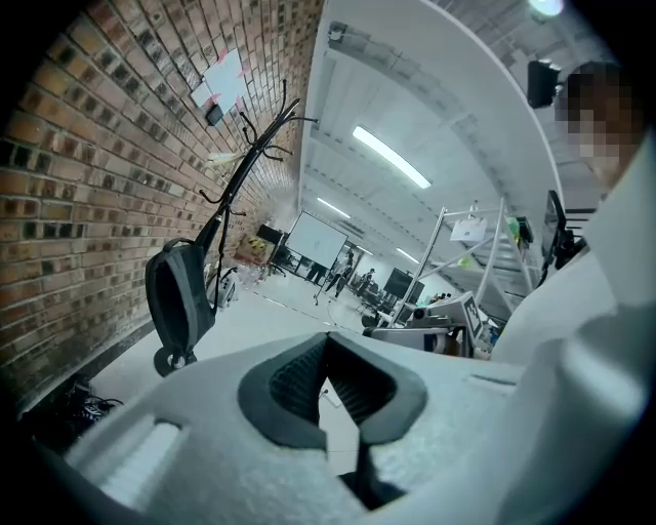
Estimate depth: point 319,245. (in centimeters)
336.0 cm.
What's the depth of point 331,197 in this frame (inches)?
168.4 in.
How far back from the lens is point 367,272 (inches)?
172.8 in.
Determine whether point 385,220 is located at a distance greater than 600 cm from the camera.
No.
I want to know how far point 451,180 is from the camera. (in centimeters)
177.4 cm.
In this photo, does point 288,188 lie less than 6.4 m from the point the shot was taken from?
Yes.
